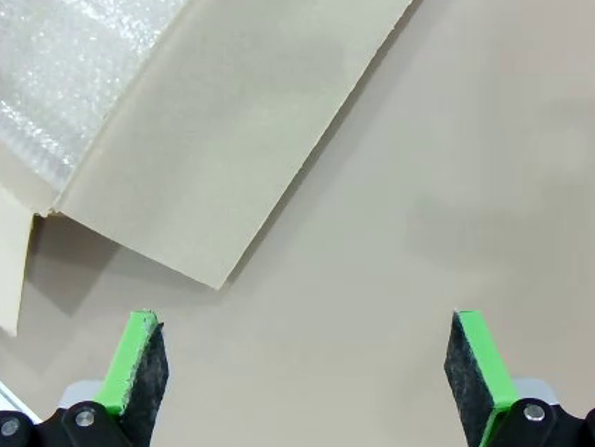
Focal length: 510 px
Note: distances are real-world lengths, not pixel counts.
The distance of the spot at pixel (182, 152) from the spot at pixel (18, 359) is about 26.0 centimetres.
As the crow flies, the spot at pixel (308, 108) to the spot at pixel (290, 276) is 12.2 centimetres.
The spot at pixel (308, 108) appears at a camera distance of 32.3 centimetres.
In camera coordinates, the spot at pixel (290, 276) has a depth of 36.8 centimetres.
